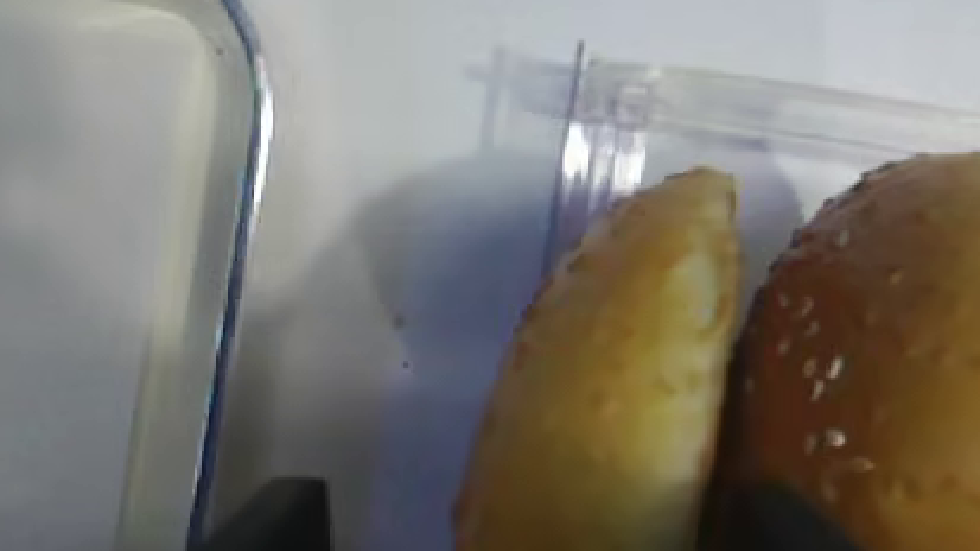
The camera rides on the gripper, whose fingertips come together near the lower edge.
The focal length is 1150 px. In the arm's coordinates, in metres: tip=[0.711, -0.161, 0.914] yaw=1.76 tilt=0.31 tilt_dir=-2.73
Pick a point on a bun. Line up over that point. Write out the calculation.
Bun: at (575, 514)
Spot straight below the gripper: (536, 529)
Offset right in the picture ≈ 0.004 m
Offset up in the picture ≈ 0.002 m
Picture right, in the arm's axes = (cos(yaw), sin(yaw)) = (cos(1.76), sin(1.76)) = (-0.188, 0.982)
Picture up, in the arm's axes = (-sin(yaw), cos(yaw)) = (-0.982, -0.188)
Move = offset right × picture right + offset up × picture up = 0.004 × (-0.188, 0.982) + 0.002 × (-0.982, -0.188) = (-0.003, 0.004) m
Goal = tip + move = (0.711, -0.161) + (-0.003, 0.004) = (0.708, -0.157) m
Length of the move = √((-0.003)² + 0.004²) = 0.005 m
Lined up before moving (within 0.02 m)? 0.005 < 0.02, so yes
